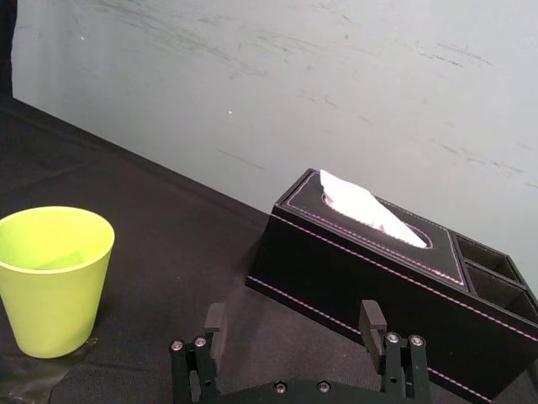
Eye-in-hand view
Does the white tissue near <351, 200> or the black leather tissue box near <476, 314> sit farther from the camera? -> The white tissue
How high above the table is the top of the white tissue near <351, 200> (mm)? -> 112mm
